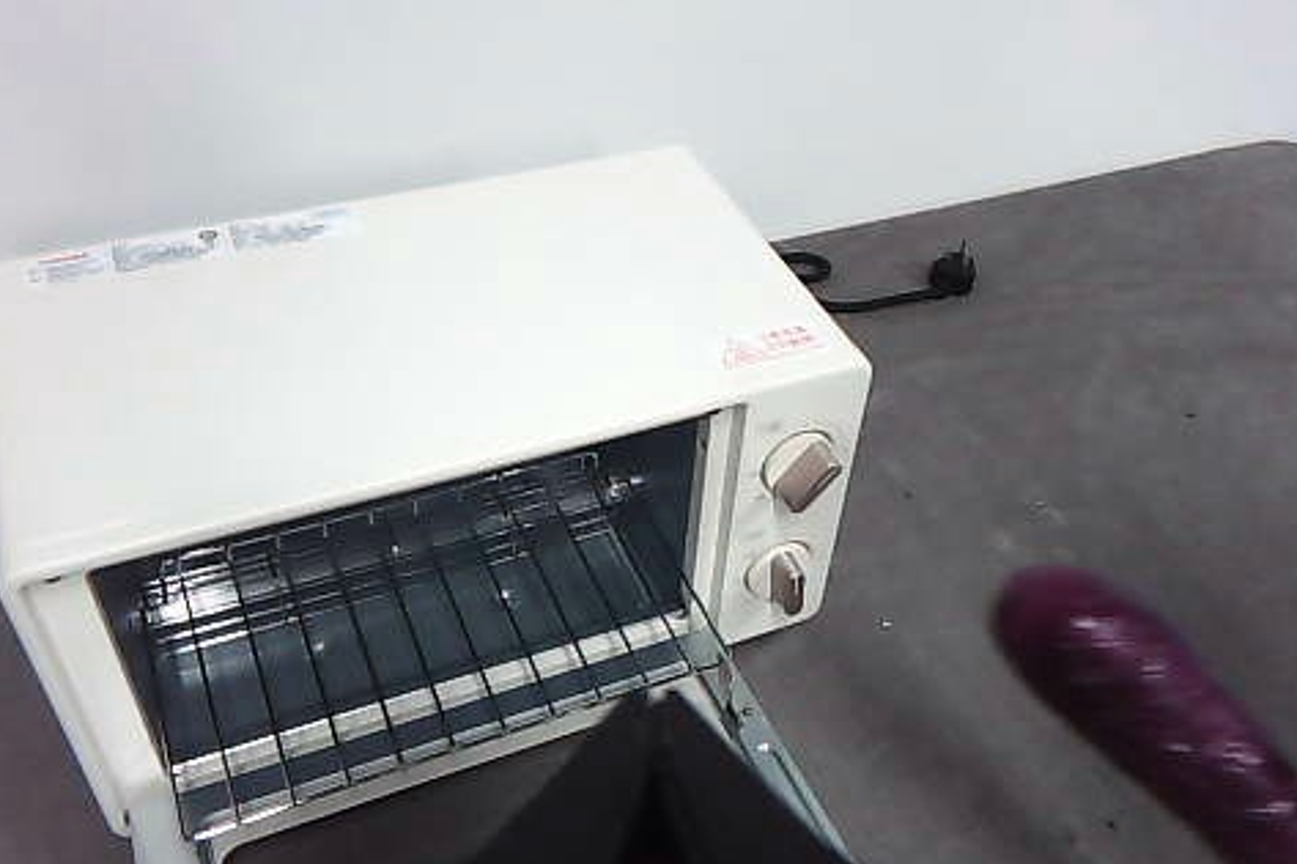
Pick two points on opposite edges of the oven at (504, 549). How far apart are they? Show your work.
Real span ~ 35.7 cm
Edge pixels: (19, 634), (845, 490)
Apparent span = sqrt((845 - 19)**2 + (634 - 490)**2) = 838 px
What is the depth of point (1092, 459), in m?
0.823
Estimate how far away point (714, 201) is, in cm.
63.5
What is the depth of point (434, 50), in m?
0.786
